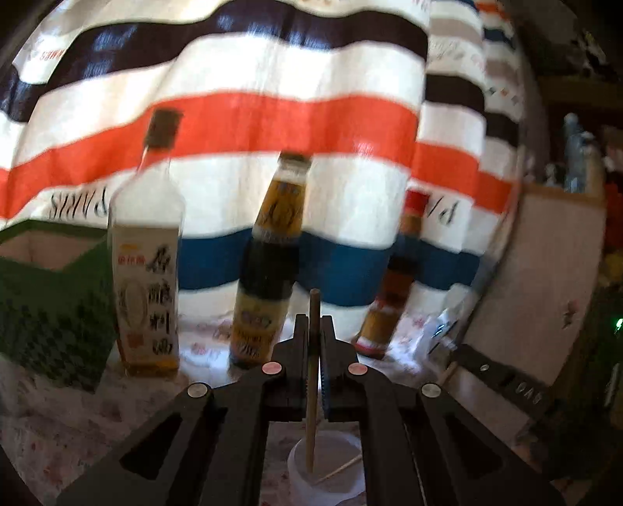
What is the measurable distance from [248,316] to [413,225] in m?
0.243

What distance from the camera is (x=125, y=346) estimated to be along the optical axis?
0.168 metres

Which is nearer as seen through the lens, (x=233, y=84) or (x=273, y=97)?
(x=233, y=84)

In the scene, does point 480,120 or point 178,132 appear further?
point 480,120

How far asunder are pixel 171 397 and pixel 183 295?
115mm

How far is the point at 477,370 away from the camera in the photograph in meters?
0.142

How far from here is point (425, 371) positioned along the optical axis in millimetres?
337

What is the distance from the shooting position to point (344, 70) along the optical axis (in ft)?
0.602

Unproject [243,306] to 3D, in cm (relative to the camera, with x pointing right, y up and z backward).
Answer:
(-6.9, -4.8, -24.1)

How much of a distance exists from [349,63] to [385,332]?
1.134 feet

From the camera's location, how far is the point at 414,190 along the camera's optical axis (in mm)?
302

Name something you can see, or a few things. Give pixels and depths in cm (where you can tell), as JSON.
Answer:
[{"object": "white cup", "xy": [325, 467]}, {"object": "flowered cloth", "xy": [58, 420]}, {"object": "striped curtain", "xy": [273, 117], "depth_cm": 20.5}, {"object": "chopstick", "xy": [312, 374]}]

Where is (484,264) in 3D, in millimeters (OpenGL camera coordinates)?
(287, -8, -320)

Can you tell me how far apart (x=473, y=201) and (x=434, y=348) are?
0.259 metres

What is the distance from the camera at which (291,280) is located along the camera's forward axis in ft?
0.809

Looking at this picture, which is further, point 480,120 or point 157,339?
point 480,120

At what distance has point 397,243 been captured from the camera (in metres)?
0.312

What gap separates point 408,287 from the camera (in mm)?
326
